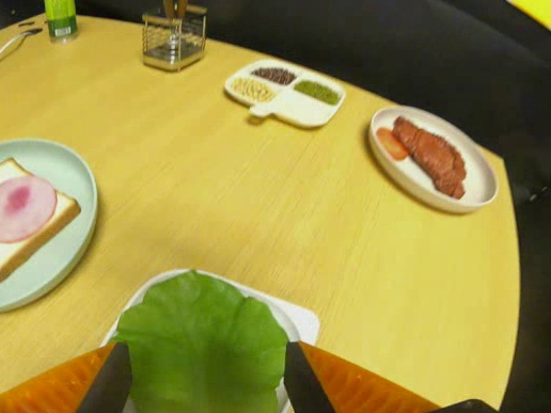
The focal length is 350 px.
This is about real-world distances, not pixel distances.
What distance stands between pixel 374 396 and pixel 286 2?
0.632m

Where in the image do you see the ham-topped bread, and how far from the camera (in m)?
(8, 218), 0.232 m

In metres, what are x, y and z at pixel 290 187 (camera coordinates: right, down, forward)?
(0.017, -0.023, 0.372)

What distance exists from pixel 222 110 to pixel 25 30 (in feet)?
1.935

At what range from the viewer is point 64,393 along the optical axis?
0.085m

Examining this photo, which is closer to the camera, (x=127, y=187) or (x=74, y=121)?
(x=127, y=187)

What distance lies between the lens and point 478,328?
0.299m

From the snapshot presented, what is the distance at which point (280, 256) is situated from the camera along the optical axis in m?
0.311

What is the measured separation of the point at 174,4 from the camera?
0.366 meters

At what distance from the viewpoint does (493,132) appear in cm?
56.6

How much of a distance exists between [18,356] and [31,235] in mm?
116

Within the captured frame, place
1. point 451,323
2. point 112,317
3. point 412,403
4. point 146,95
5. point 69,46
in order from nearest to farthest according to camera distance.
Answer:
point 412,403 → point 112,317 → point 451,323 → point 146,95 → point 69,46

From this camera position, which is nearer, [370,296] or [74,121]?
[370,296]

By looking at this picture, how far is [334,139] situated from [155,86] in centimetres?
26.6

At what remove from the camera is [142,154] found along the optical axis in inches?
14.28

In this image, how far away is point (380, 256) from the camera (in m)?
0.335

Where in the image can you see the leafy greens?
(203, 366)

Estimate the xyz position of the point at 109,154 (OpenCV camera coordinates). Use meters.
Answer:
(-0.182, -0.068, 0.353)

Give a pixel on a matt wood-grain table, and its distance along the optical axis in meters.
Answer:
(208, 185), 0.352 meters

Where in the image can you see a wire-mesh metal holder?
(173, 41)

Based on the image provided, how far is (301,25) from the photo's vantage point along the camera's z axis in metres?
0.540
